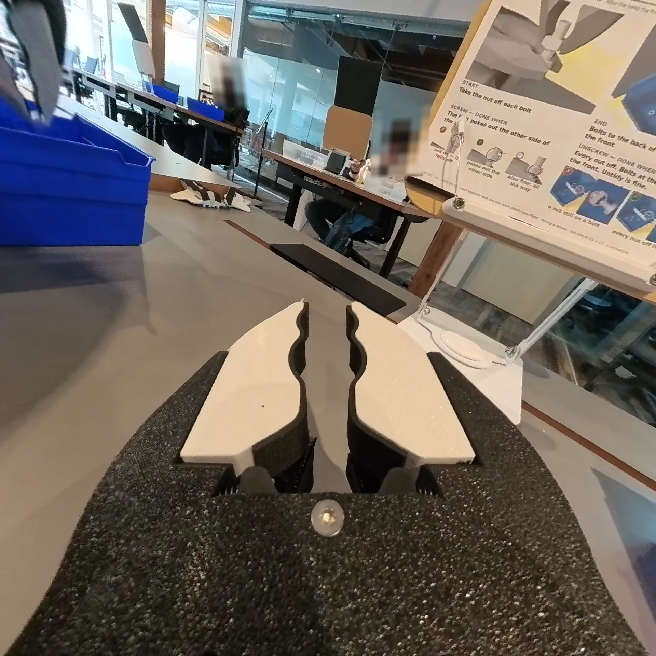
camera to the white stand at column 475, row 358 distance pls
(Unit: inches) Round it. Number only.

14

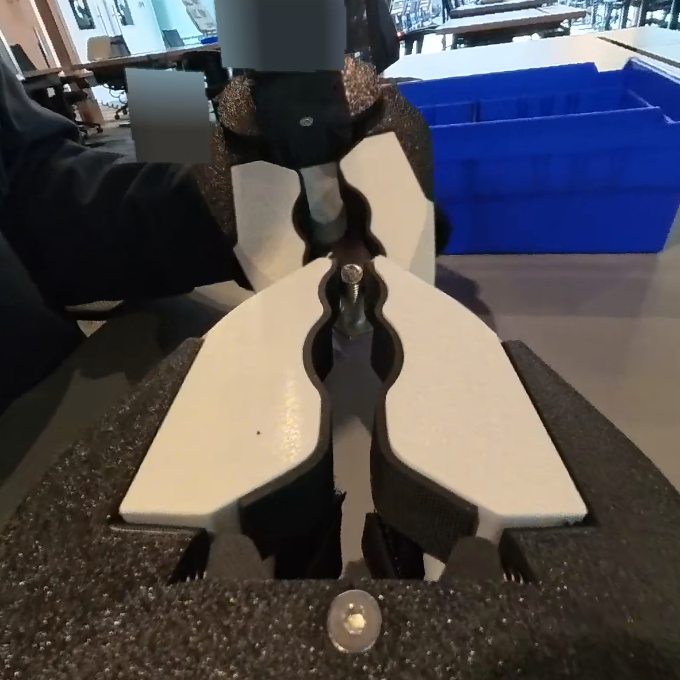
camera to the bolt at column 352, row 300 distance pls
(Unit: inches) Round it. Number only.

6

